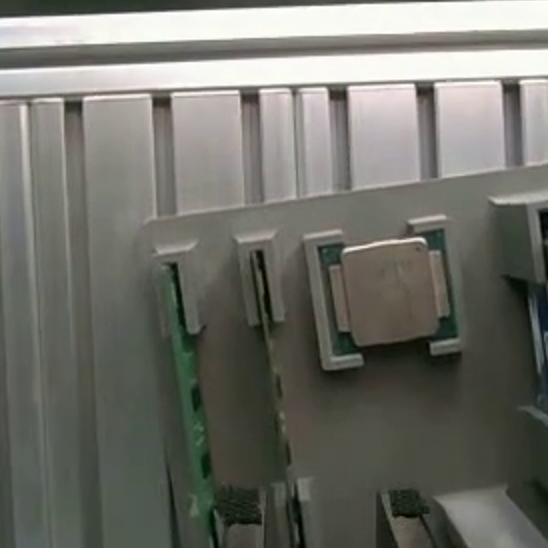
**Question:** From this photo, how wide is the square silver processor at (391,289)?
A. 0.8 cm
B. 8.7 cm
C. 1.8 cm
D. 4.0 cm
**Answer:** D.

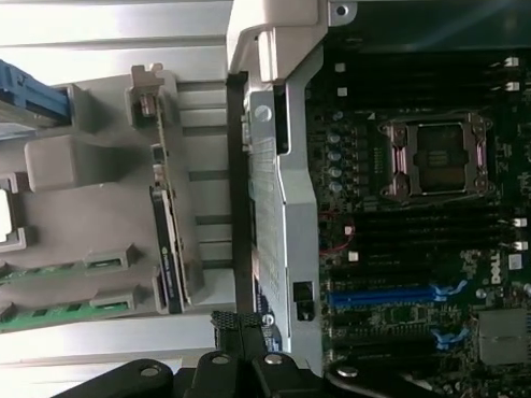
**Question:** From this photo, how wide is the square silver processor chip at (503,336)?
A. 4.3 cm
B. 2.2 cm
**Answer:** A.

